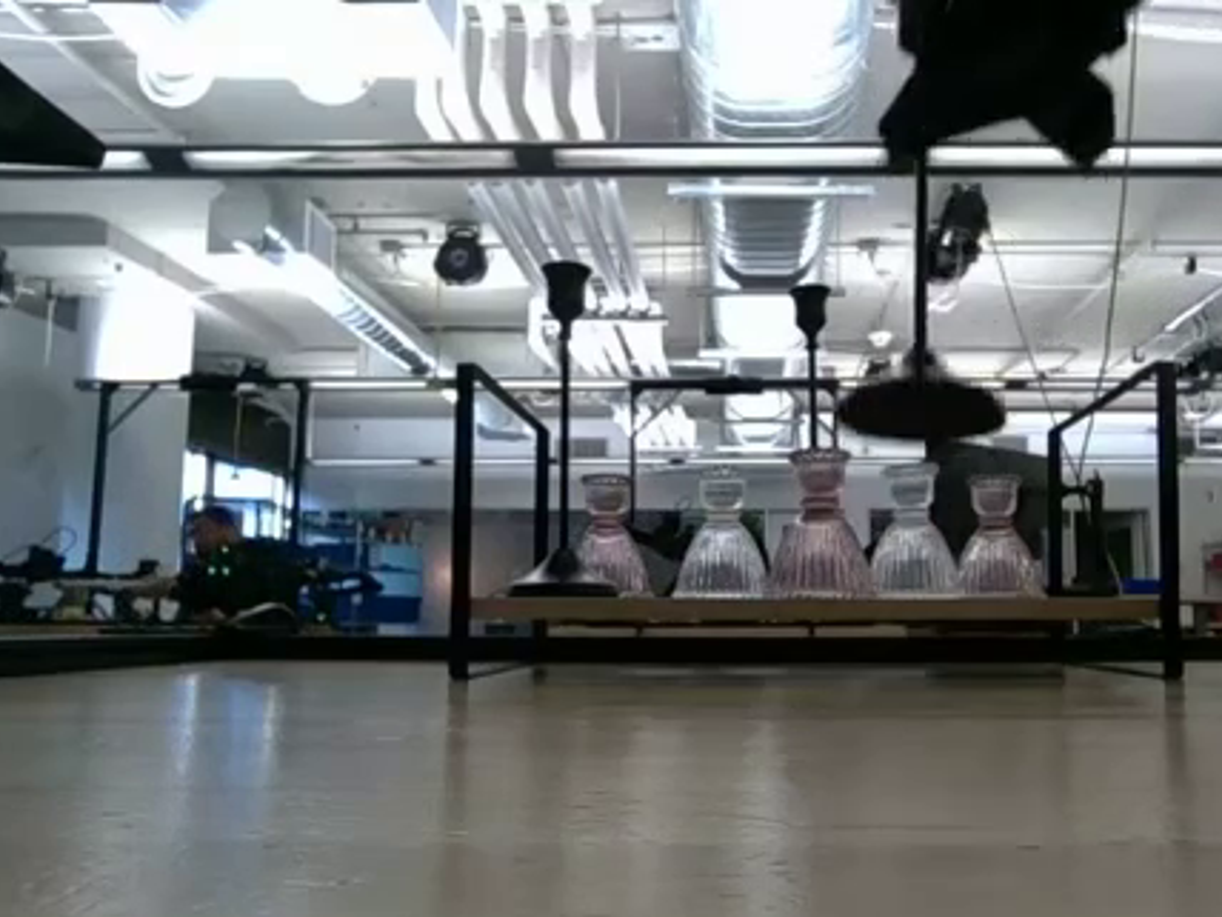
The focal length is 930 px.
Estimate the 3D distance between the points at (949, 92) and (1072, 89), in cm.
8.0
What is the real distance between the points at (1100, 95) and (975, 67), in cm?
8.9
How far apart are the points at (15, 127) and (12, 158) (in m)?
0.02
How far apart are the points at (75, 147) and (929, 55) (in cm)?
42.6
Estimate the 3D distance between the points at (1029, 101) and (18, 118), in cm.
47.9
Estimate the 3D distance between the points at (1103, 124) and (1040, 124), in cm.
4.7
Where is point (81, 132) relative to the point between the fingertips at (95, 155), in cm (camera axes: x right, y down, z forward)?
0.0, -0.8, -1.0
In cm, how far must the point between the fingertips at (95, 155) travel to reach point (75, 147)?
1.3
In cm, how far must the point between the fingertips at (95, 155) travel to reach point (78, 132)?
1.3
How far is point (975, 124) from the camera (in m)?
0.41
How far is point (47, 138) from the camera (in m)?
0.46
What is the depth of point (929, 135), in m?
0.41
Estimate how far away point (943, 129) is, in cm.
40.7
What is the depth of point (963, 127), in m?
0.41
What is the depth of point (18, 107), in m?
0.45
